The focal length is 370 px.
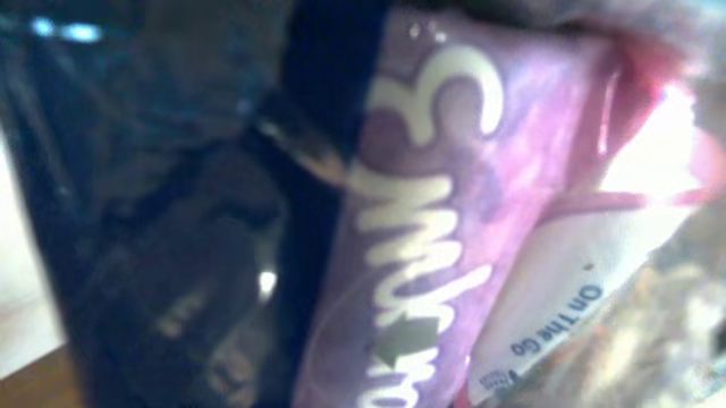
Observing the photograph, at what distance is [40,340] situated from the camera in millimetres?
513

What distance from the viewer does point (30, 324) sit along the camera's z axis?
484 mm

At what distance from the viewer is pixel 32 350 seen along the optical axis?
0.520 m
